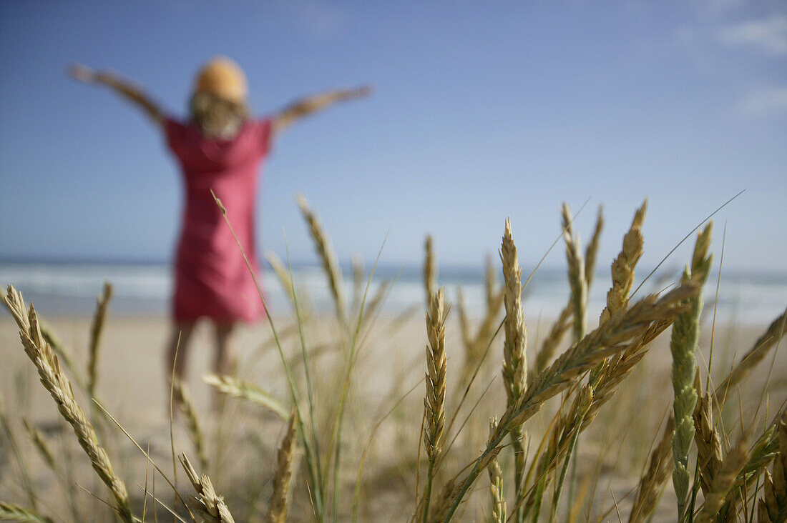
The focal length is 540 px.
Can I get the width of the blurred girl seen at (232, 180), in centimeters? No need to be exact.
100

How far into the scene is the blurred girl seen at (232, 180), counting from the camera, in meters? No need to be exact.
1.86

